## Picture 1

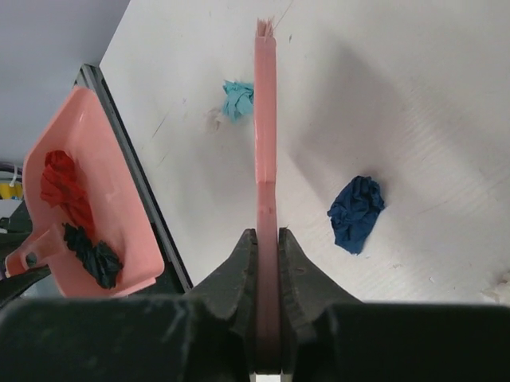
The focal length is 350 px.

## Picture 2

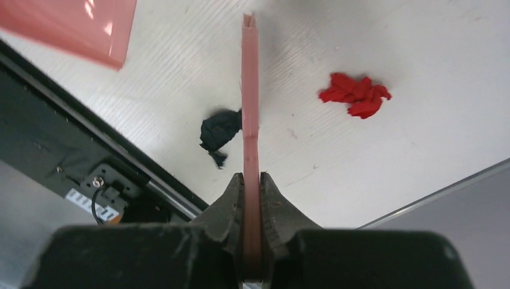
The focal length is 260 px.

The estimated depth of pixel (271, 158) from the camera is 0.34 m.
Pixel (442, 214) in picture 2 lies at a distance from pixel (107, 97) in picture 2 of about 0.48 m.
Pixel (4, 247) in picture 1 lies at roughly 0.30 m from the camera.
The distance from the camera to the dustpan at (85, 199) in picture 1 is 0.29 m.
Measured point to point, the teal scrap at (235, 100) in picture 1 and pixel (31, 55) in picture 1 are 0.43 m apart.
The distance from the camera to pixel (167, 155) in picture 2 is 0.34 m.
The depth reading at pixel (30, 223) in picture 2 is 0.43 m.
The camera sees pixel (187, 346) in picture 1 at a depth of 0.03 m.
